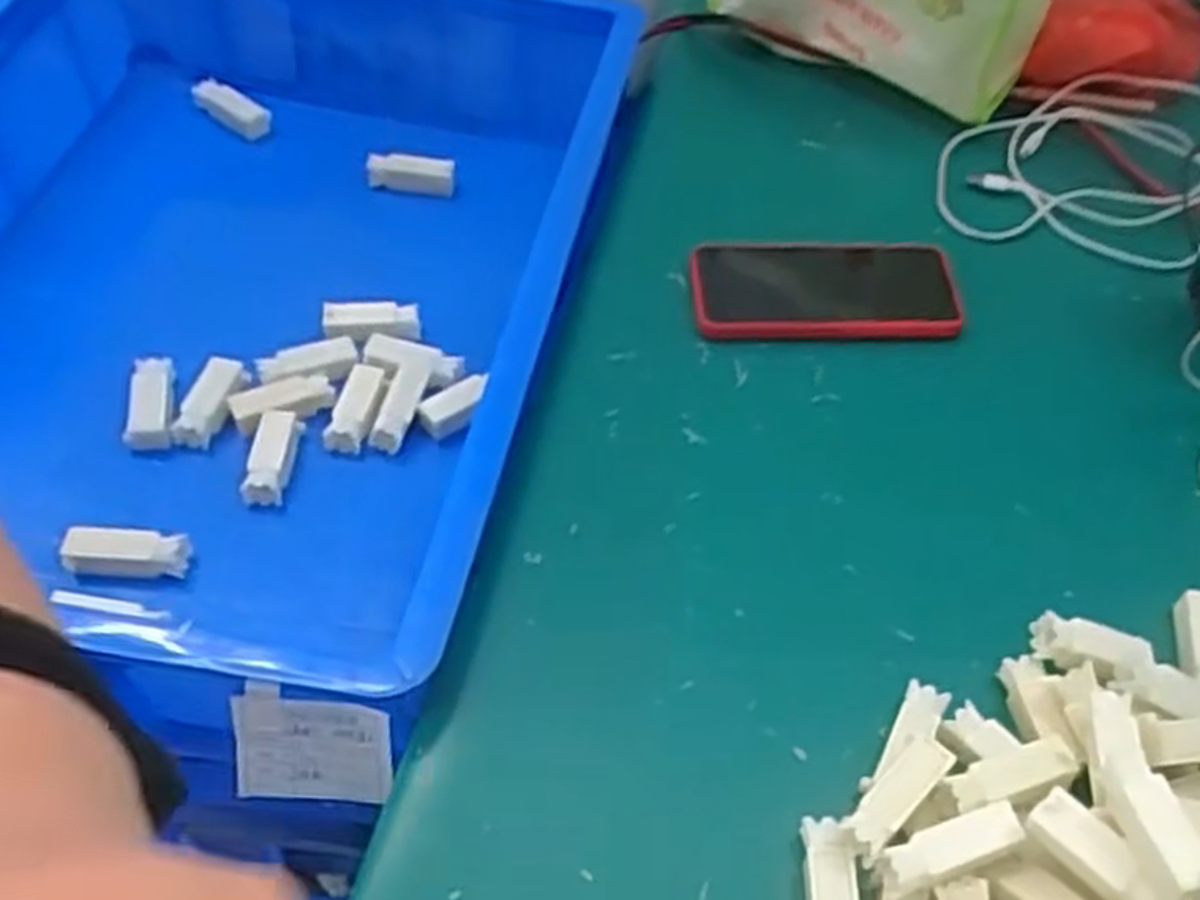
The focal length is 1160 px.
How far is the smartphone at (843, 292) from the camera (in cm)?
74.5
